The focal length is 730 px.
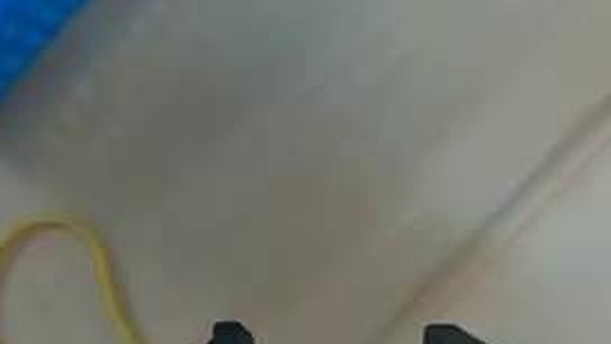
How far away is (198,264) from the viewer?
7.07 inches

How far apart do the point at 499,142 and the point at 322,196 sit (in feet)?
0.150

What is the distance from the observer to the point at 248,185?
7.10 inches

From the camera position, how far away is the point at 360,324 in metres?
0.180

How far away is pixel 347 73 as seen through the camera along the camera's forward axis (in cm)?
18.2

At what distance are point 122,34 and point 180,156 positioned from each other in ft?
0.108

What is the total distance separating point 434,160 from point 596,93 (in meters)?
0.043

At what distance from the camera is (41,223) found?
178 millimetres

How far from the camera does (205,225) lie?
18.0cm

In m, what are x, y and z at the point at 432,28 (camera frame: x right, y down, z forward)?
(0.031, -0.035, 0.183)

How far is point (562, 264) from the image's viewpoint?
0.598 ft

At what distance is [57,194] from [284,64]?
0.065 meters

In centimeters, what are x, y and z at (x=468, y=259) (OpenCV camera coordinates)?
(4.0, 2.2, 18.2)

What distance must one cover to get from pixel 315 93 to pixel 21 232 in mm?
81

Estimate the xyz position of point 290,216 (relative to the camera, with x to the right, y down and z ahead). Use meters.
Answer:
(-0.004, 0.011, 0.181)

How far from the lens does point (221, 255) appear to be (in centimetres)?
18.0

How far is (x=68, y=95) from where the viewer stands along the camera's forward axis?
17.9 cm

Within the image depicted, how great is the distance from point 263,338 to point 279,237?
0.026 metres
